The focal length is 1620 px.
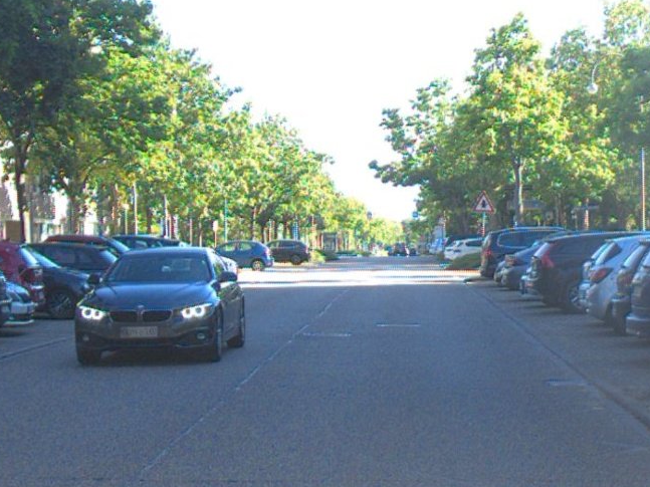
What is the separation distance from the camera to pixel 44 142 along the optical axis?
165 feet

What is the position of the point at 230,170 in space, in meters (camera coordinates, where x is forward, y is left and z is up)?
(80.02, 4.57, 3.42)

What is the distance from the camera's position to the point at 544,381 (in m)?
17.8

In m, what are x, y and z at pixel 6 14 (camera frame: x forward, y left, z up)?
(37.72, 7.27, 4.99)

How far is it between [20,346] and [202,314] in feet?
15.4

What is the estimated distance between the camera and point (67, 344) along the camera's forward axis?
25.0 meters

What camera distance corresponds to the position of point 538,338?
82.3ft

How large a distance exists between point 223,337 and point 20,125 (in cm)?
3194

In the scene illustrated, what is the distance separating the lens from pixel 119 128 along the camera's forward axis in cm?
5503

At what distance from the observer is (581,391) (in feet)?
54.1

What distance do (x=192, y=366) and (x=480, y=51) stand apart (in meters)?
42.2

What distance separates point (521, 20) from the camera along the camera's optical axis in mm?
58890

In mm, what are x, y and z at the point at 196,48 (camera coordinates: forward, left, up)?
(79384, 6188, 9029)

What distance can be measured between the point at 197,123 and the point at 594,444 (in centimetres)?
6606

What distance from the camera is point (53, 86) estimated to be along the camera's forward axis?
156 ft

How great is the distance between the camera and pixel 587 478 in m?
10.4
